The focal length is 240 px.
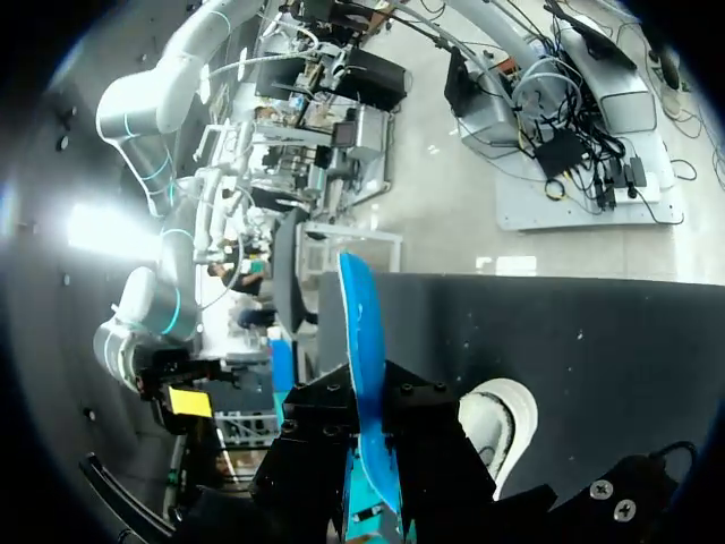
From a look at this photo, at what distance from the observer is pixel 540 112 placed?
48.4cm

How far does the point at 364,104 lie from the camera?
5.269 feet

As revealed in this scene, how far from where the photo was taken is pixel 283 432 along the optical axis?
0.066 metres

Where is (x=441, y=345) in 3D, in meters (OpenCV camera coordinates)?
(0.086, 0.079, 0.272)

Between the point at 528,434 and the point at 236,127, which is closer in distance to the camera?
the point at 528,434

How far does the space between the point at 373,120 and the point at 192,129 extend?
4444 millimetres

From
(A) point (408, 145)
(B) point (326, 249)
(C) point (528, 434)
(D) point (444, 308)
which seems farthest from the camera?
(B) point (326, 249)

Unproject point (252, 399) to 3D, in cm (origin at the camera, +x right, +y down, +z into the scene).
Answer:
(-92.8, 94.4, 155.1)

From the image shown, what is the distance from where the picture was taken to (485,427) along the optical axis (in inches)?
6.29

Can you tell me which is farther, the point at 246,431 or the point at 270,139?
the point at 246,431

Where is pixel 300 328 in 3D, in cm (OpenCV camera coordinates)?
(-40.4, 28.4, 134.3)

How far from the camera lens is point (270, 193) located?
3.345m

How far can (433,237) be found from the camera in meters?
1.302

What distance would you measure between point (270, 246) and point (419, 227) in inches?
80.13

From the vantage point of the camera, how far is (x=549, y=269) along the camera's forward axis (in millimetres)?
699

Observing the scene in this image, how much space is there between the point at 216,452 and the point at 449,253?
4700 mm

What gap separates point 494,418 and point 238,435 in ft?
14.596

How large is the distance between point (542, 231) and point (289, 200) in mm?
3575

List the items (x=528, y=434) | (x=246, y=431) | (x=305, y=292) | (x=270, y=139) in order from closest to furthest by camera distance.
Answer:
(x=528, y=434)
(x=305, y=292)
(x=270, y=139)
(x=246, y=431)

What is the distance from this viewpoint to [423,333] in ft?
0.993

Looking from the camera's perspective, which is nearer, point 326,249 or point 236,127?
point 236,127

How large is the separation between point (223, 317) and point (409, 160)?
16.187 feet

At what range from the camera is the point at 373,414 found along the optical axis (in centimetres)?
8.7
